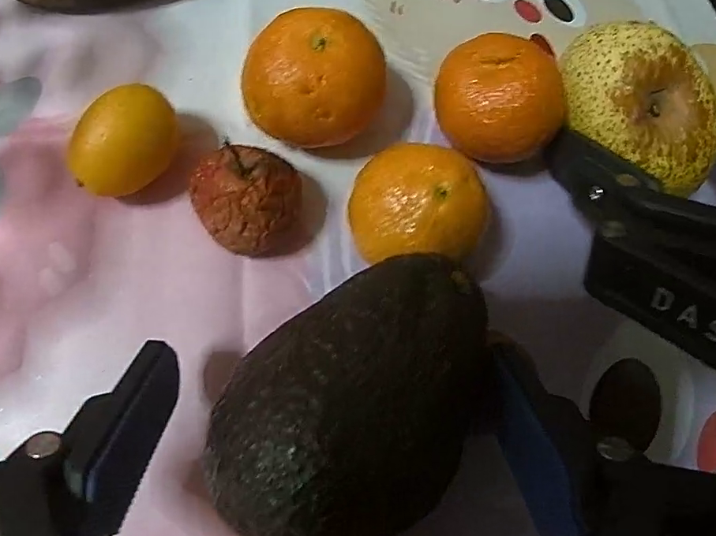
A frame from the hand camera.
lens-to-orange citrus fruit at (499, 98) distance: 5.5 inches.
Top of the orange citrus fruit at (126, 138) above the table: 1.1 inches.
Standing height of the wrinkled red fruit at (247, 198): 1.0 inches.
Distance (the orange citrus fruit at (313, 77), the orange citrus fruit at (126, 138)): 2.2 inches.
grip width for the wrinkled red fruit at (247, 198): 1.2 inches.
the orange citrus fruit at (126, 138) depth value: 5.1 inches.
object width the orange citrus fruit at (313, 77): 1.7 inches.
